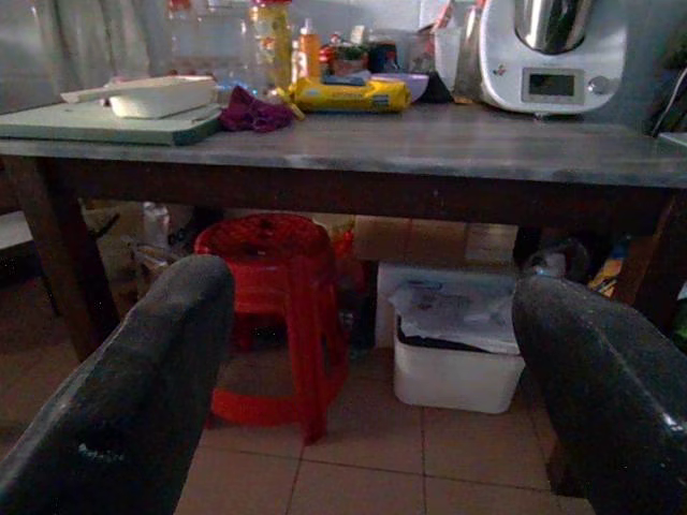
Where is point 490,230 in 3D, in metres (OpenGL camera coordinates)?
(0.371, 0.068, -1.148)

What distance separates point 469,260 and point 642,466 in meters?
1.171

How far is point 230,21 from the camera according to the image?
1.104 m

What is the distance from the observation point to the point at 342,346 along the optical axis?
3.821 feet

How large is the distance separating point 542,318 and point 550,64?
97.1 cm

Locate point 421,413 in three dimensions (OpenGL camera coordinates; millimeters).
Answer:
(184, -399, -1106)

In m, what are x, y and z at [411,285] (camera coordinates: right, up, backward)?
(0.164, -0.078, -1.139)

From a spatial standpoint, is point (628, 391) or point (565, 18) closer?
point (628, 391)

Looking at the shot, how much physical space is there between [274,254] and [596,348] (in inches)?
32.77

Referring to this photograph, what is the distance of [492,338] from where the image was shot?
38.27 inches

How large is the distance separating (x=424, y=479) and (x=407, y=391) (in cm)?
21.0

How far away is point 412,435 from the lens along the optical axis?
3.439 feet

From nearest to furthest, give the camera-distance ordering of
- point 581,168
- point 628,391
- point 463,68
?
point 628,391 < point 581,168 < point 463,68

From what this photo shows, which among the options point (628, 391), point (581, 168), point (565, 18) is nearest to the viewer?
point (628, 391)

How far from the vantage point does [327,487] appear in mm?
935

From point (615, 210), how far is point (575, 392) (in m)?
0.622

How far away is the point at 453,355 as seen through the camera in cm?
100.4

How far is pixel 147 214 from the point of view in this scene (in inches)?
48.83

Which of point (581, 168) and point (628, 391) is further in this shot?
point (581, 168)

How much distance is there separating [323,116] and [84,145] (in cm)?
42.9

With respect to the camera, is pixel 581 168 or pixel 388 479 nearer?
pixel 581 168

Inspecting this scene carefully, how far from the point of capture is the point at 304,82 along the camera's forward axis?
88.0 centimetres

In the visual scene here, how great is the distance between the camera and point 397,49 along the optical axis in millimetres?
1114
